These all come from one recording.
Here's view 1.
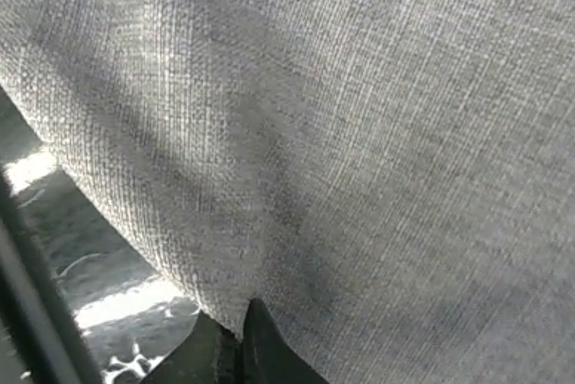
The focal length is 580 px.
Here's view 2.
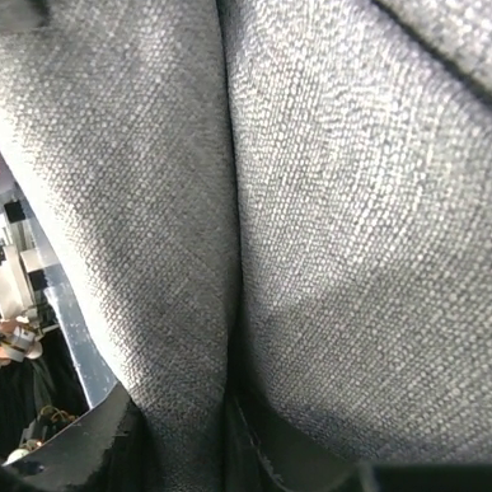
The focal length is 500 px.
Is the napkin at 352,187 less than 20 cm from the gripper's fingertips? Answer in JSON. {"result": true}
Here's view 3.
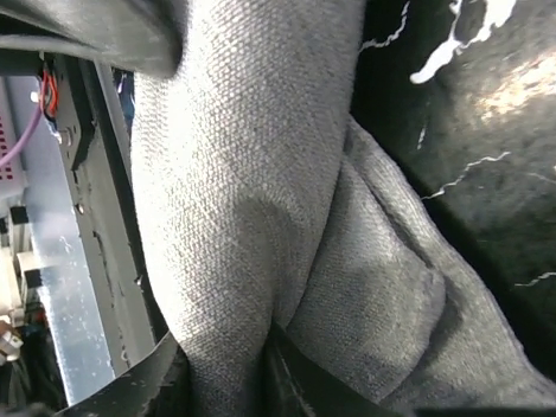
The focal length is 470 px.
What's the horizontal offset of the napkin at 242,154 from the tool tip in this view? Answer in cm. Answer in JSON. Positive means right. {"right_cm": 0.3}
